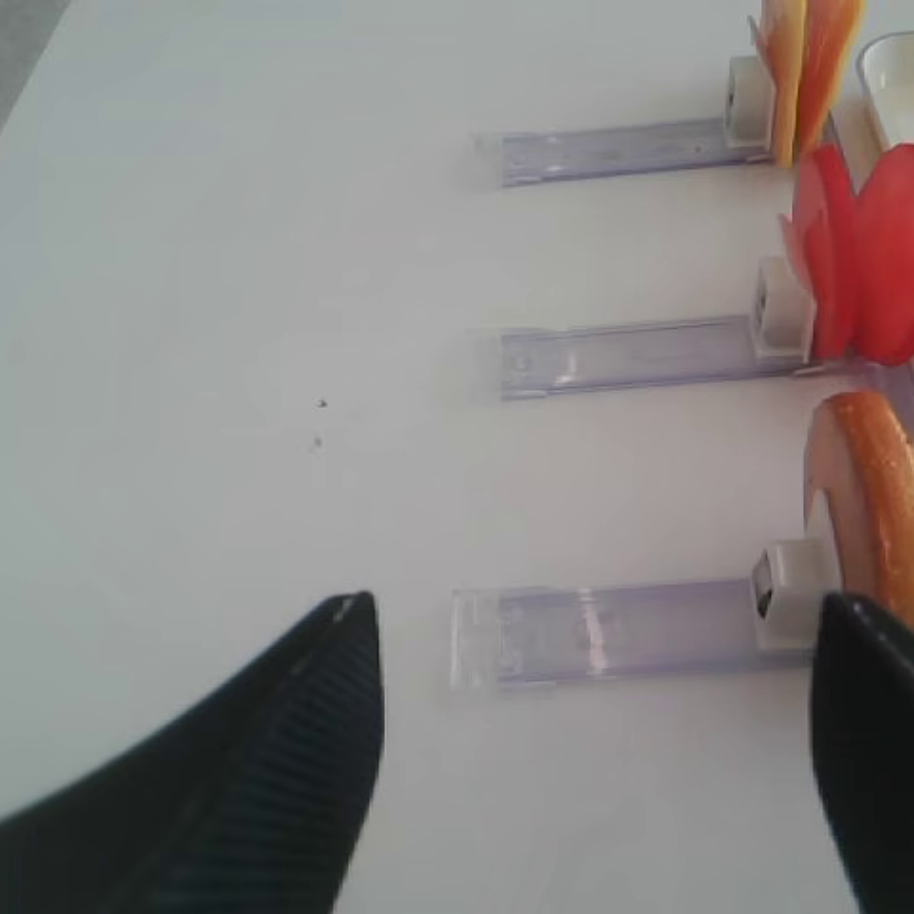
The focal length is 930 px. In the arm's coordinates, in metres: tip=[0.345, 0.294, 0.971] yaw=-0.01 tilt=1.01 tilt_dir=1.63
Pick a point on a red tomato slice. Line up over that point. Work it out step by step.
Red tomato slice: pixel (821, 242)
Going straight down, the gripper lands at: (664, 898)
Error right in the picture: about 0.072 m
Error up in the picture: about 0.202 m
Picture right, in the arm's axes = (cos(yaw), sin(yaw)) = (cos(-0.01), sin(-0.01)) = (1.000, -0.010)
Picture up, in the arm's axes = (-sin(yaw), cos(yaw)) = (0.010, 1.000)
Move = error right * picture right + error up * picture up = 0.072 * (1.000, -0.010) + 0.202 * (0.010, 1.000) = (0.074, 0.201) m
Goal = tip + move = (0.345, 0.294) + (0.074, 0.201) = (0.419, 0.495) m
Length of the move = sqrt(0.074^2 + 0.201^2) = 0.214 m
Lined up before the move (within 0.02 m)? 0.214 >= 0.02, so no
